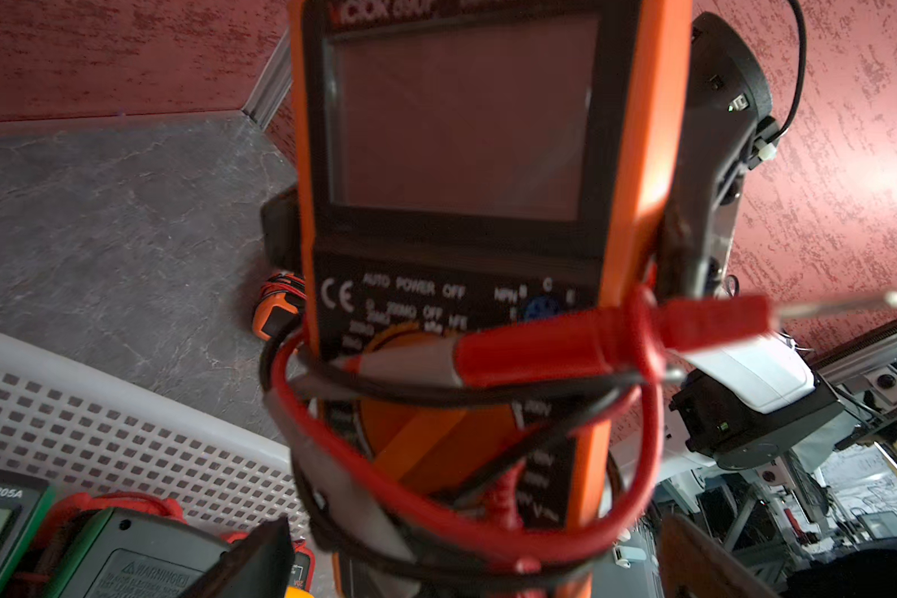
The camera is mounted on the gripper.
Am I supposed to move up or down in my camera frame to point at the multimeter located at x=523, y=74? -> Up
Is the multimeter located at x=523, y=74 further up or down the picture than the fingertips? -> Up
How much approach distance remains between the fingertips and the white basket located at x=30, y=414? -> 13.1 centimetres
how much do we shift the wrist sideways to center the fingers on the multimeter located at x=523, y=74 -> Right: 0.9 centimetres
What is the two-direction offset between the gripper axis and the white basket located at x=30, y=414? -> Left: 28.4 centimetres, down: 7.2 centimetres
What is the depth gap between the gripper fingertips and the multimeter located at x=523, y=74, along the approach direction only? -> 1.7 centimetres
